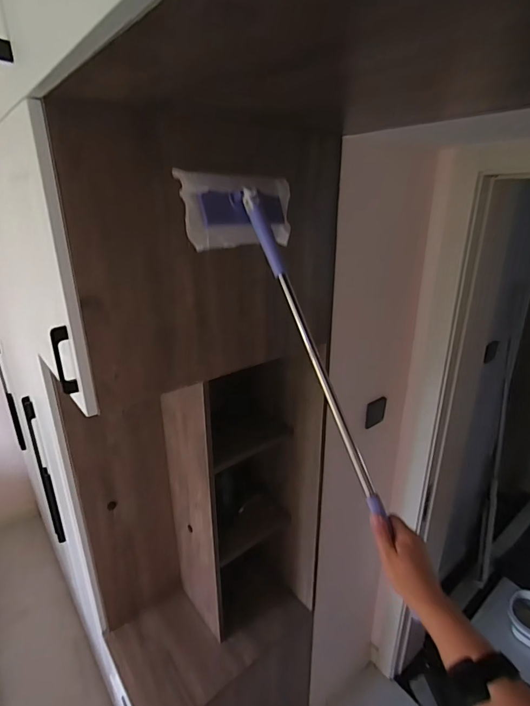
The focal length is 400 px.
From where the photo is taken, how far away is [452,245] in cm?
111.3

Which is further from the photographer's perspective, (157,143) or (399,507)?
(399,507)

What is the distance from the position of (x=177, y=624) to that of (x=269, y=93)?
1.53m

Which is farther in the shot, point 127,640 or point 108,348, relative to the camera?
point 127,640

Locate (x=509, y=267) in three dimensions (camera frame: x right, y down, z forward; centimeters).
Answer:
(100.6, -35.3, 162.8)

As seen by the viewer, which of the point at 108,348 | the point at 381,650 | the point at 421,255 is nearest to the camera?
the point at 108,348

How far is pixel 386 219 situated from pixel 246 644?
4.641ft

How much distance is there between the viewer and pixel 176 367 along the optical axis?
0.76 metres

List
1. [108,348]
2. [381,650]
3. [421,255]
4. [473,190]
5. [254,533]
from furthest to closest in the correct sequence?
[381,650], [254,533], [421,255], [473,190], [108,348]

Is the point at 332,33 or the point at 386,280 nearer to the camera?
the point at 332,33

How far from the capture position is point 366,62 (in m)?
1.03

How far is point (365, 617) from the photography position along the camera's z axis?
71.64 inches

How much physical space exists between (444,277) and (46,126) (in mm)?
1033

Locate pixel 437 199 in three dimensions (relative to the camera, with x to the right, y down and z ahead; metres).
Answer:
(0.482, -0.429, 1.102)

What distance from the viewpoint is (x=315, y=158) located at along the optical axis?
79.3cm

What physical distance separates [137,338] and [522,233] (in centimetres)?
167.1

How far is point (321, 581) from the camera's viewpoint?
190.1 cm

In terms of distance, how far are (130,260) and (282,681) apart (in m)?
1.49

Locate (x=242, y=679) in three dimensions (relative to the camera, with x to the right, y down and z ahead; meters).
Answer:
(-0.072, 1.021, 1.236)

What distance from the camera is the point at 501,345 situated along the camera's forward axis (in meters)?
1.78

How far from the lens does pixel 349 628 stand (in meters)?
1.83

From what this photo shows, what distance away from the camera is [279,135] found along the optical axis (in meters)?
0.73

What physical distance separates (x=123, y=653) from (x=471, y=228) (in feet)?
5.29
